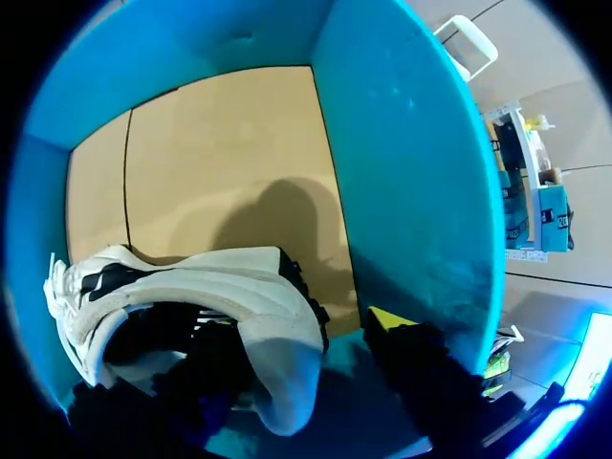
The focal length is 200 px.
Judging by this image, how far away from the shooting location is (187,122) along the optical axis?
5.39 inches

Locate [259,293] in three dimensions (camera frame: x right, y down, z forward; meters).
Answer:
(-0.027, 0.026, 0.084)

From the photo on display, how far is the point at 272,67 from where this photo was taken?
15.2cm

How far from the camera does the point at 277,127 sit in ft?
0.523

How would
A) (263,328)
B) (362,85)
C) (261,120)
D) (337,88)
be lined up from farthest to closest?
(261,120) > (337,88) > (362,85) > (263,328)

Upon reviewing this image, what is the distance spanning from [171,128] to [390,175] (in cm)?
19.5

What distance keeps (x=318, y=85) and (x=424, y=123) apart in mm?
141

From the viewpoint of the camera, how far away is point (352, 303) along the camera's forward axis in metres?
0.184

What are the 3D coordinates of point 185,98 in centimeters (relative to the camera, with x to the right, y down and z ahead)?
(-13.4, -13.8, 13.3)

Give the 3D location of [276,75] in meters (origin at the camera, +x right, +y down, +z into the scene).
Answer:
(-0.044, -0.164, 0.155)

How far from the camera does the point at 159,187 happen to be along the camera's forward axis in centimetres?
13.4

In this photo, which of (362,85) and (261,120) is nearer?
(362,85)

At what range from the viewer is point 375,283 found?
0.476ft

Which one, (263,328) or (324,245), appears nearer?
(263,328)

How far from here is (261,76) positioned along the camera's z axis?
5.95 inches

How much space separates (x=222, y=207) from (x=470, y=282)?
17.2 centimetres

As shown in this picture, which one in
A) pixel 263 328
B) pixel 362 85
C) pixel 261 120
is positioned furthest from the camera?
pixel 261 120

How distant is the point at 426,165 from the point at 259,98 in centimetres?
16.4

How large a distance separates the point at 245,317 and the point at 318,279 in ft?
0.353

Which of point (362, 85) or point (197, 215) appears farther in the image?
point (197, 215)

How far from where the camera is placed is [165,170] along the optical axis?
13.5cm

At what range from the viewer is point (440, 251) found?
0.078 m

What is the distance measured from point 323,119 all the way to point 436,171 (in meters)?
0.138
